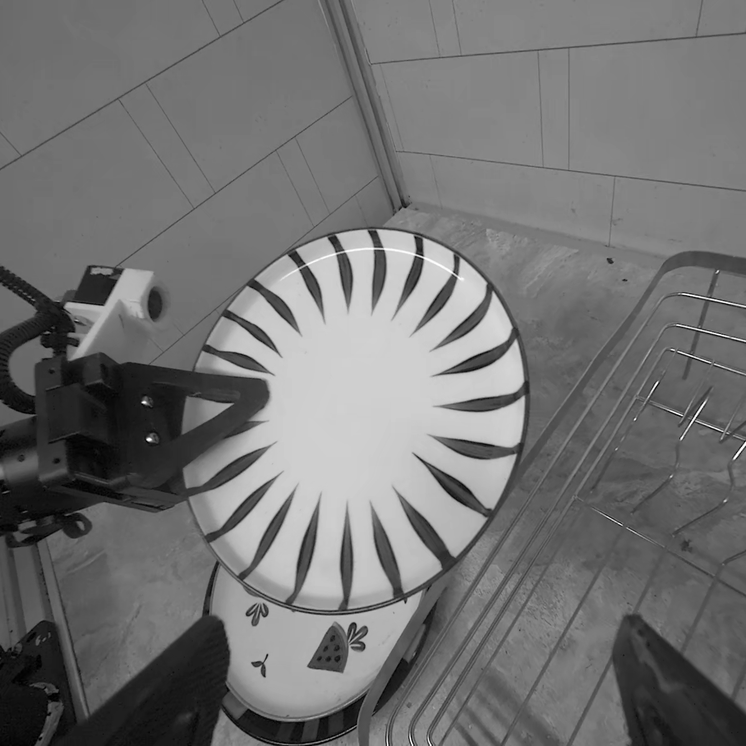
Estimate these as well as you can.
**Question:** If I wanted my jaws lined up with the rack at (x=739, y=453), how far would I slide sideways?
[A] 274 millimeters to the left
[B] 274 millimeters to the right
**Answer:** [B]

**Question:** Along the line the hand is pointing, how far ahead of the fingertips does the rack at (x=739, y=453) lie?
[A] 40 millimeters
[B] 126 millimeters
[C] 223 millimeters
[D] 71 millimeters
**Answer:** [C]

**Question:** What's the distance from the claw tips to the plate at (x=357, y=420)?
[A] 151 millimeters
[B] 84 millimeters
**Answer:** [A]

